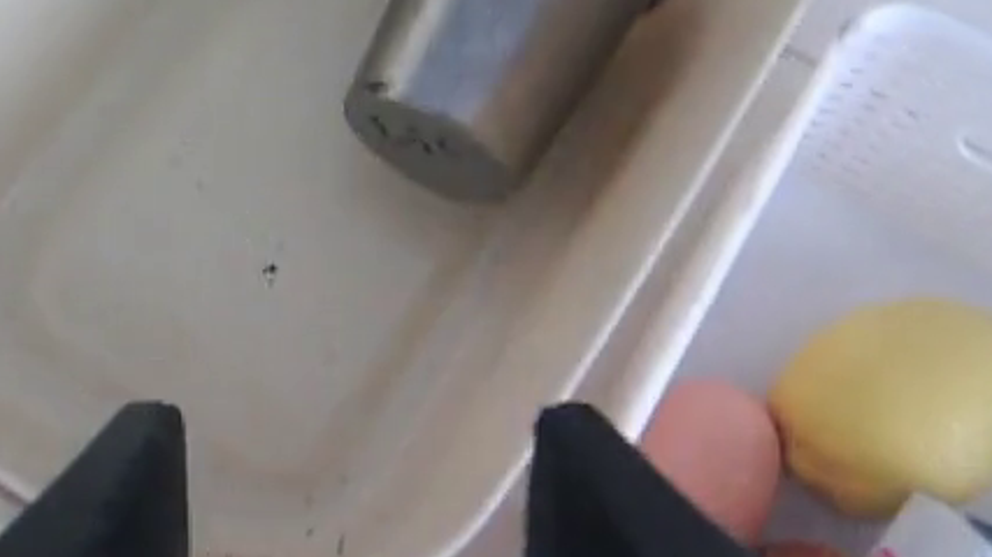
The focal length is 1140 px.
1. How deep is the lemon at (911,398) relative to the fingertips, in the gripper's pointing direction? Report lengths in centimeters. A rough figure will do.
14 cm
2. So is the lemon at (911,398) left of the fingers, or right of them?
right
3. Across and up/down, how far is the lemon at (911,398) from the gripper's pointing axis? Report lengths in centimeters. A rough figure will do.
14 cm right, 8 cm down
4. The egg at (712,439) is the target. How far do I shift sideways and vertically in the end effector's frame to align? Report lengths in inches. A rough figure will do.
4 in right, 4 in down
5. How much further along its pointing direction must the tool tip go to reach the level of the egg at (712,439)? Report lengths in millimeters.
151 mm
